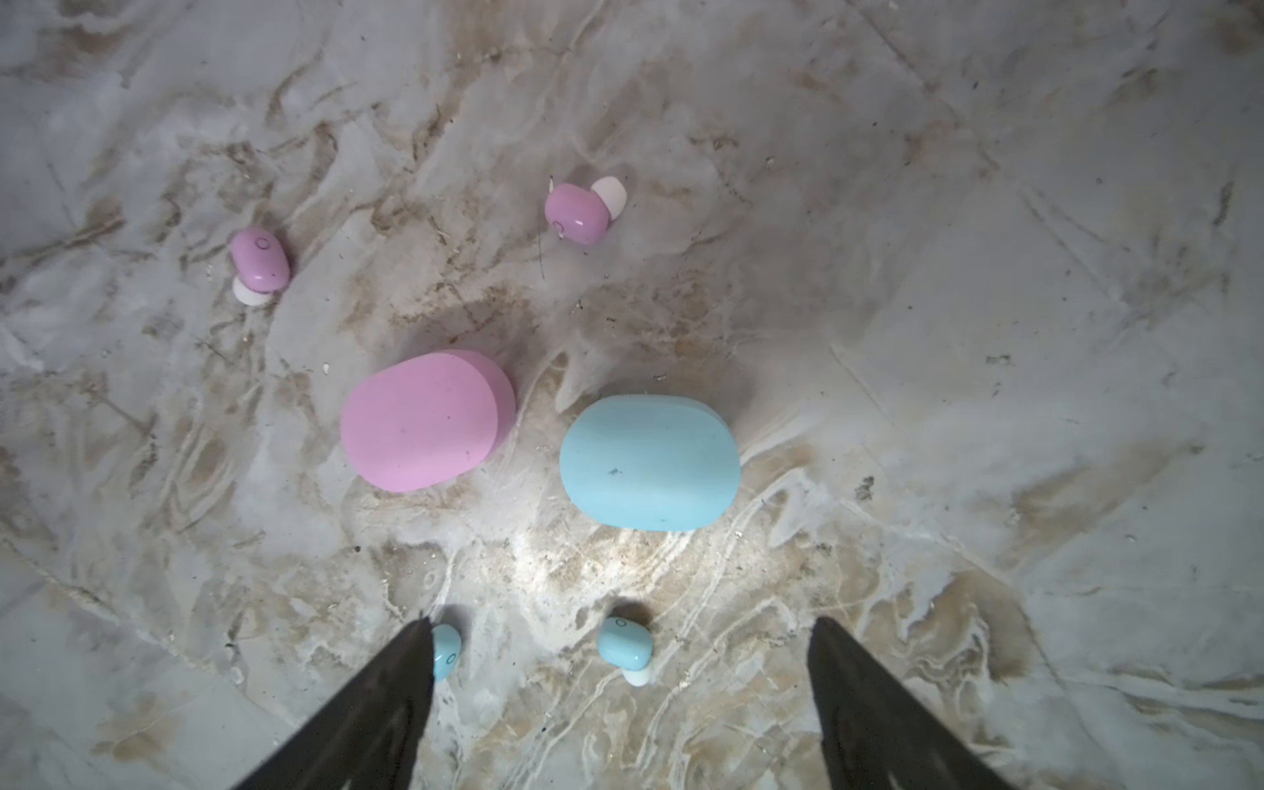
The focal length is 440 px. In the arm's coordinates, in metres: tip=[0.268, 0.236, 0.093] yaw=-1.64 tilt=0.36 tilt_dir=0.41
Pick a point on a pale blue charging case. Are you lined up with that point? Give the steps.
Pale blue charging case: at (652, 465)
Going straight down, the gripper lands at: (645, 528)
Gap right in the picture ≈ 0.003 m
Gap up in the picture ≈ 0.020 m
Picture right, in the arm's axes = (cos(yaw), sin(yaw)) = (cos(-1.64), sin(-1.64)) = (-0.069, -0.998)
Picture up, in the arm's axes = (-sin(yaw), cos(yaw)) = (0.998, -0.069)
Move = gap right × picture right + gap up × picture up = 0.003 × (-0.069, -0.998) + 0.020 × (0.998, -0.069) = (0.020, -0.004) m
New position = tip + move = (0.268, 0.236) + (0.020, -0.004) = (0.288, 0.232) m
Distance to move = √(0.020² + (-0.004)²) = 0.02040 m
Lined up (within 0.02 m)? 0.02040 ≥ 0.02, so no
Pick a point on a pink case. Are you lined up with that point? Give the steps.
Pink case: at (428, 415)
Going straight down, the gripper lands at: (645, 528)
Gap right in the picture ≈ -0.072 m
Gap up in the picture ≈ 0.034 m
Picture right, in the arm's axes = (cos(yaw), sin(yaw)) = (cos(-1.64), sin(-1.64)) = (-0.069, -0.998)
Picture up, in the arm's axes = (-sin(yaw), cos(yaw)) = (0.998, -0.069)
Move = gap right × picture right + gap up × picture up = -0.072 × (-0.069, -0.998) + 0.034 × (0.998, -0.069) = (0.039, 0.070) m
New position = tip + move = (0.268, 0.236) + (0.039, 0.070) = (0.307, 0.306) m
Distance to move = √(0.039² + 0.070²) = 0.080 m
Lined up (within 0.02 m)? 0.080 ≥ 0.02, so no
